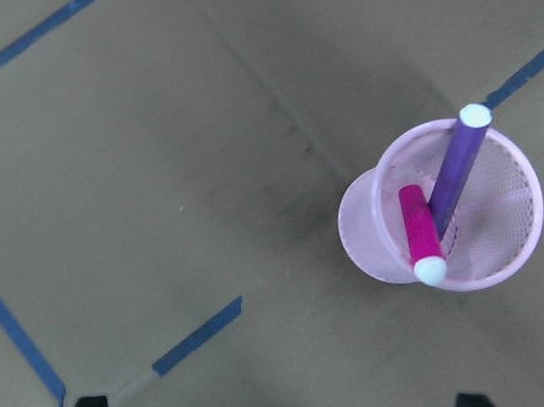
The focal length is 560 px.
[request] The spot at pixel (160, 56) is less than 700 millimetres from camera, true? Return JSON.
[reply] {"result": true}
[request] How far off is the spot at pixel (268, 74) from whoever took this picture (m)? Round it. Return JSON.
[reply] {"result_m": 0.40}
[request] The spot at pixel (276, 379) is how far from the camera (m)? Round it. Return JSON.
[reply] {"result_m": 0.38}
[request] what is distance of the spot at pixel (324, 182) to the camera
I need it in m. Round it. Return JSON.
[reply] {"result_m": 0.40}
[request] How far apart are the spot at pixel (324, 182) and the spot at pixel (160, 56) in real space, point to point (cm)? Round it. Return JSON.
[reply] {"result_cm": 15}
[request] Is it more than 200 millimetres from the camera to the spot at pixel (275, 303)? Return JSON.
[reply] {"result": true}
